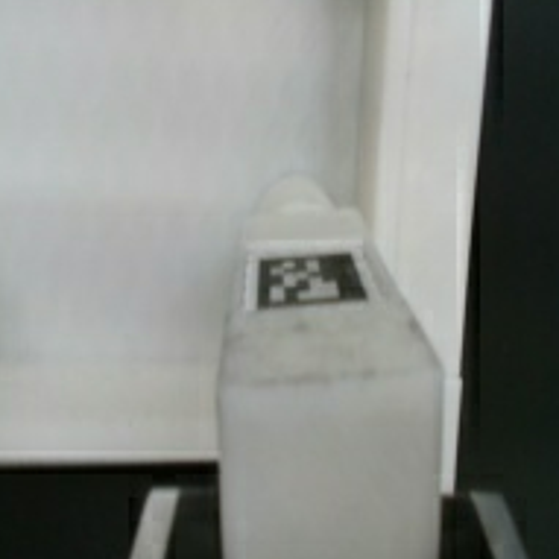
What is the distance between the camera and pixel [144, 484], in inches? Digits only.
6.4
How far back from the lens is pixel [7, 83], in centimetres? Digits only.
14.1
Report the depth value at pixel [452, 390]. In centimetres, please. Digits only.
13.3
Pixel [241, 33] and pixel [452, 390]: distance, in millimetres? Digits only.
87
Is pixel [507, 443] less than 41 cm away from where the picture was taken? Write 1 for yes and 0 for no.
1
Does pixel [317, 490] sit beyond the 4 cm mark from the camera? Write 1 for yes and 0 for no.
1
